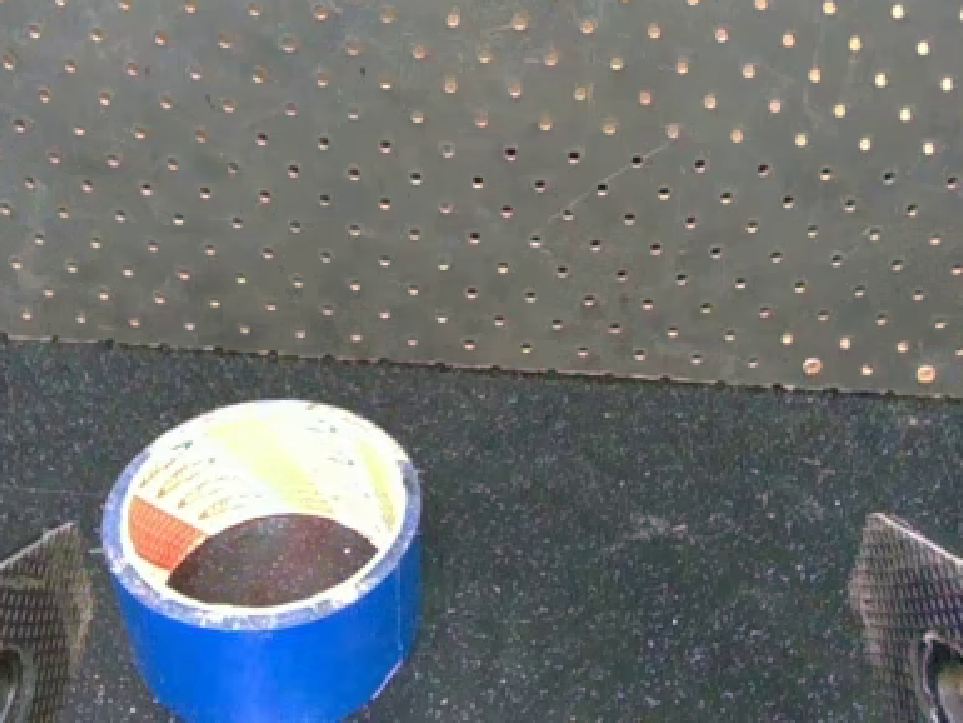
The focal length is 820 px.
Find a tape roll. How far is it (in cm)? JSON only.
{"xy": [268, 461], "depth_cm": 28.5}
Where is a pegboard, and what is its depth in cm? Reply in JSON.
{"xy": [764, 101], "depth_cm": 32.3}
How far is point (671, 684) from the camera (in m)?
0.25
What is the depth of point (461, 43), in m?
0.32
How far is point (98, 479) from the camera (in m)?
0.31
